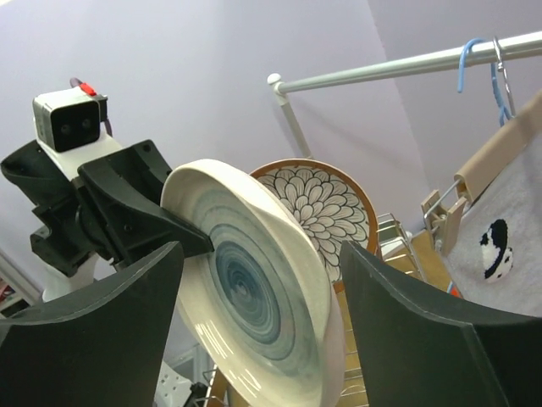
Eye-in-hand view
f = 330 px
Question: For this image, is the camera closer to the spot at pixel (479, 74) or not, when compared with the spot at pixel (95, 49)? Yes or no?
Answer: Yes.

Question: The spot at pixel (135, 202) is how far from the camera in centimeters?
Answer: 26.1cm.

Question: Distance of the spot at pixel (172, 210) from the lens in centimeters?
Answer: 26.1cm.

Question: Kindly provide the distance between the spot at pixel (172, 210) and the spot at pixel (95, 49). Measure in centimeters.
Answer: 60.5cm.

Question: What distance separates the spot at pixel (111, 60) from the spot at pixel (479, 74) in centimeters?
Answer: 72.3cm.

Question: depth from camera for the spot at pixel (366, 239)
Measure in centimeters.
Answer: 43.5cm.

